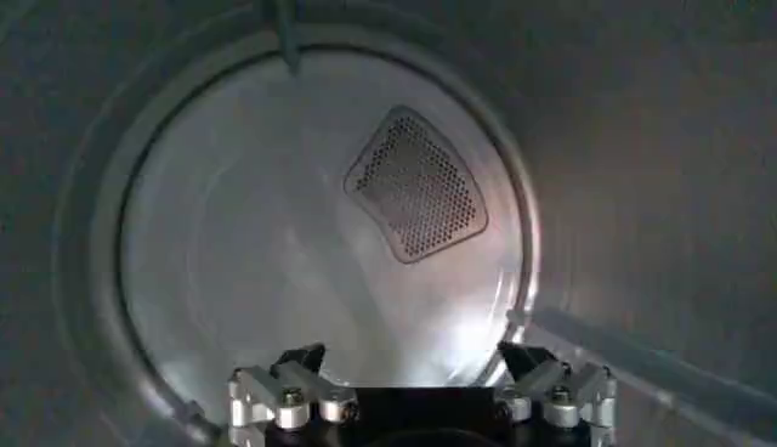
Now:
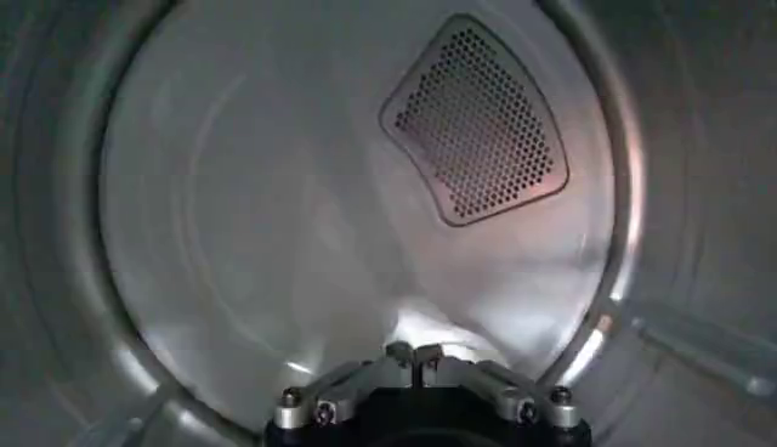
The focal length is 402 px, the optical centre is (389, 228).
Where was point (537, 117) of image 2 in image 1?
[461, 177]
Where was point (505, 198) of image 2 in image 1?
[442, 239]
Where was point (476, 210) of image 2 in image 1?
[421, 250]
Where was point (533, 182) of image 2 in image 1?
[462, 226]
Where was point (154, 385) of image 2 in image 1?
[170, 411]
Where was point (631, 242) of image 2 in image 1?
[535, 265]
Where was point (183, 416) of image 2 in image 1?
[195, 433]
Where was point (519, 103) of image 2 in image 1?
[447, 168]
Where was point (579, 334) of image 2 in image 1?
[507, 333]
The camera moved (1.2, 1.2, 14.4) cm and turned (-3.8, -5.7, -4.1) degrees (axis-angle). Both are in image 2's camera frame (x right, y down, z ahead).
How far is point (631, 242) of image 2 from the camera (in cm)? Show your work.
Match in image 1: (535, 265)
Lens distortion: small
With the camera's turn undone = (535, 265) rotated by (3.8, 5.7, 4.1) degrees = (579, 251)
Parallax in x = 579 - 631 = -52 px
Pixels from centre = 579 - 389 = 190 px
Depth = (focal length * move right - pixels from centre * move ahead) / parallax = (402 * 1.2 - 190 * 14.4) / (-52) = (482.4 - 2736) / (-52) = -2253.6 / (-52) = 43.3 cm
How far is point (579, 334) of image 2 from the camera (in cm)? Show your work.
Match in image 1: (507, 333)
Lens distortion: small
With the camera's turn undone = (507, 333) rotated by (3.8, 5.7, 4.1) degrees = (542, 318)
Parallax in x = 542 - 579 = -37 px
Pixels from centre = 542 - 389 = 153 px
Depth = (focal length * move right - pixels from centre * move ahead) / parallax = (402 * 1.2 - 153 * 14.4) / (-37) = (482.4 - 2203.2) / (-37) = -1720.8 / (-37) = 46.5 cm
